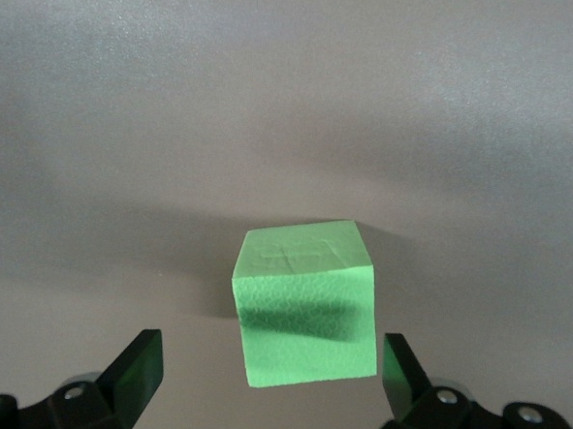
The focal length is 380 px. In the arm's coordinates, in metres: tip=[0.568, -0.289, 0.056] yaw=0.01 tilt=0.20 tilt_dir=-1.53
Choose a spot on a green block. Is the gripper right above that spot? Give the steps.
Green block: pixel (303, 277)
Where the gripper would land: (273, 346)
Error right in the picture: about 0.014 m
Error up in the picture: about 0.034 m
Picture right, in the arm's axes = (cos(yaw), sin(yaw)) = (cos(0.01), sin(0.01)) = (1.000, 0.010)
Picture up, in the arm's axes = (-sin(yaw), cos(yaw)) = (-0.010, 1.000)
Move = error right * picture right + error up * picture up = 0.014 * (1.000, 0.010) + 0.034 * (-0.010, 1.000) = (0.014, 0.034) m
New position = tip + move = (0.568, -0.289) + (0.014, 0.034) = (0.582, -0.255) m
Distance to move = sqrt(0.014^2 + 0.034^2) = 0.037 m
Lined up (within 0.02 m)? 0.037 >= 0.02, so no
